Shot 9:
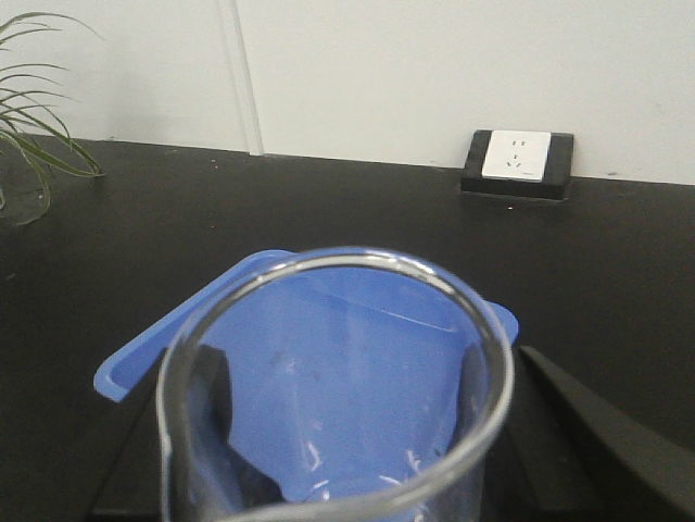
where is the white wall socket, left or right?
right
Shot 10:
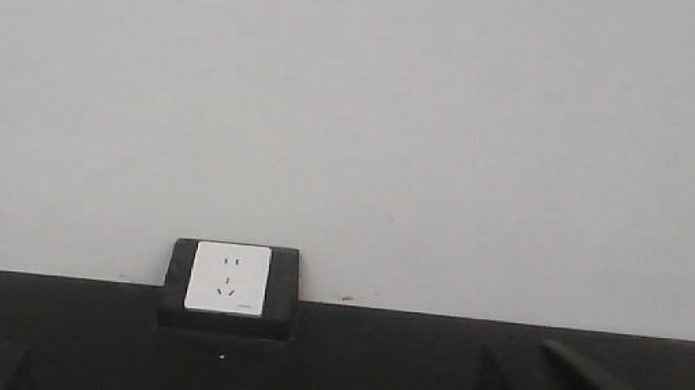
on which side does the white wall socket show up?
left
